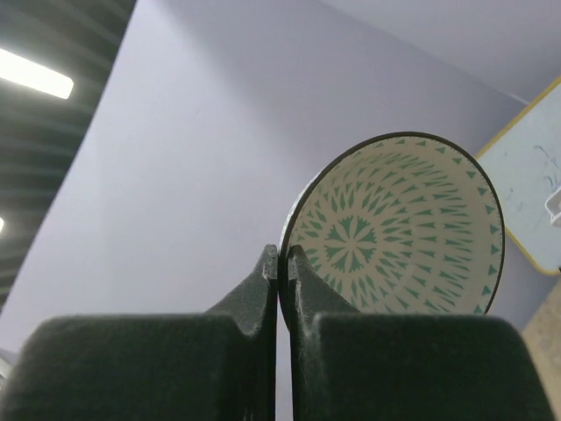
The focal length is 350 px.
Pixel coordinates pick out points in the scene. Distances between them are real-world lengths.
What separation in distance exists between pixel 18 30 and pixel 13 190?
3.073 feet

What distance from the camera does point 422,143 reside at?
15.6 centimetres

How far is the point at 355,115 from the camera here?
62.9 centimetres

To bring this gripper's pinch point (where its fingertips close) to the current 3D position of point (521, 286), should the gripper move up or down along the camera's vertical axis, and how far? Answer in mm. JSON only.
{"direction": "down", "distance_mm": 104}

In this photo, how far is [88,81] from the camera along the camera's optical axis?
1926mm

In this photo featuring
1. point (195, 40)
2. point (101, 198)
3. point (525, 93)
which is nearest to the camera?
point (525, 93)

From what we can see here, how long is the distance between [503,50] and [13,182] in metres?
2.39

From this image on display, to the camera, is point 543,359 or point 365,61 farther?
point 365,61

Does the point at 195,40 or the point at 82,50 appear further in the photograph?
the point at 82,50

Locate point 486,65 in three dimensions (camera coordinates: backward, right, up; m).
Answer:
(-0.533, 0.314, 0.235)

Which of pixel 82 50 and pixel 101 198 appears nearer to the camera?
pixel 101 198

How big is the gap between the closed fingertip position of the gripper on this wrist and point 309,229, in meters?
0.02

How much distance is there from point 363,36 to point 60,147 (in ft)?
7.04

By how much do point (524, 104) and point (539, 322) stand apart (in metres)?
0.35

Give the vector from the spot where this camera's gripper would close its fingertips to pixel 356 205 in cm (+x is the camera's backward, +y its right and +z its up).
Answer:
(-2.8, 3.7, 2.1)

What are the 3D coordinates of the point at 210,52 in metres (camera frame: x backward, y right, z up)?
(-0.680, -0.150, 0.324)

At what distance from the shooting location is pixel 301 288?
0.307 feet

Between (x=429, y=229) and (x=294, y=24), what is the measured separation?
582 mm

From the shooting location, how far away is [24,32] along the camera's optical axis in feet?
4.92

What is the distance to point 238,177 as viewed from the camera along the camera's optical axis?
0.69 meters

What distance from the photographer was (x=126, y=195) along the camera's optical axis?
0.75 meters

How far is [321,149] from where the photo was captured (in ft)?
2.13

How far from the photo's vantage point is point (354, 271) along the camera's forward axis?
7.26 inches

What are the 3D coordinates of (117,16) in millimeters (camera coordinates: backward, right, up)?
(-1852, -923, 1083)

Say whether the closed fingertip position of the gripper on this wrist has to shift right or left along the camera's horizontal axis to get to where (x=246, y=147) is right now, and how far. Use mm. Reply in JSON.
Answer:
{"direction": "left", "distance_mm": 77}

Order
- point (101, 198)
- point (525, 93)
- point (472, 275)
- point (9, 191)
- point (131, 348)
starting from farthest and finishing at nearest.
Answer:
1. point (9, 191)
2. point (101, 198)
3. point (525, 93)
4. point (472, 275)
5. point (131, 348)

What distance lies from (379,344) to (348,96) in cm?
64.7
